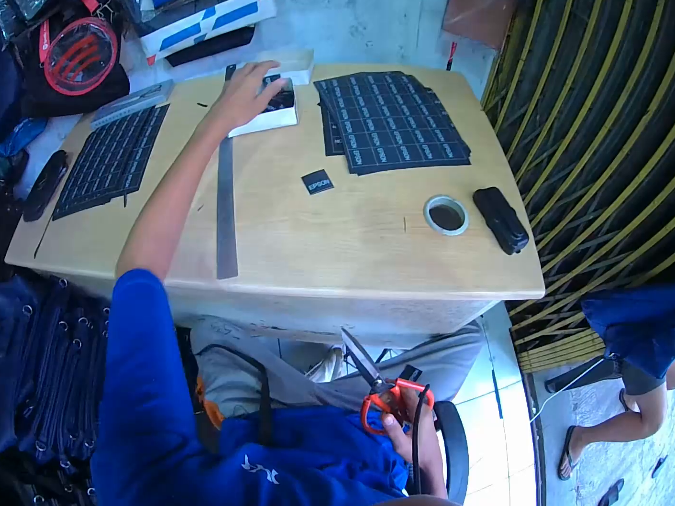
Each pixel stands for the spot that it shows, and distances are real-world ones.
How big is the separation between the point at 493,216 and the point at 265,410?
0.494m

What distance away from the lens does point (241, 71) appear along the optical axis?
352 millimetres

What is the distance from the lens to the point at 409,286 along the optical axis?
358 millimetres

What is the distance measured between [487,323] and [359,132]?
953 mm

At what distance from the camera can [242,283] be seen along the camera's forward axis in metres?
0.362

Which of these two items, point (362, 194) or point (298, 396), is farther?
point (298, 396)

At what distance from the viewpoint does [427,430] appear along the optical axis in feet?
1.052

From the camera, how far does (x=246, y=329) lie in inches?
31.38

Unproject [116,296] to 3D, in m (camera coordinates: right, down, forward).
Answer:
(-0.205, 0.041, 0.216)

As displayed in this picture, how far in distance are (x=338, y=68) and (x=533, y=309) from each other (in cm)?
104.5

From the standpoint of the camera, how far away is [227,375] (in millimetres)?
551

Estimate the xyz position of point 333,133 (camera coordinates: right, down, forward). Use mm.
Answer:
(-4, -208, 483)

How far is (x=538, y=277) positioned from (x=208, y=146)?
1.585 ft

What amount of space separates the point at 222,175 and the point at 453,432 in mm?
611

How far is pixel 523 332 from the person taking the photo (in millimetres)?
963

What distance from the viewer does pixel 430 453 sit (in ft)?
1.019

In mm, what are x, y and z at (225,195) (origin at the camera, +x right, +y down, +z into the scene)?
(-173, -90, 427)

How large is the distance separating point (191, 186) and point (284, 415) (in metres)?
0.401

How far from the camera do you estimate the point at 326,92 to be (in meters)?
0.541
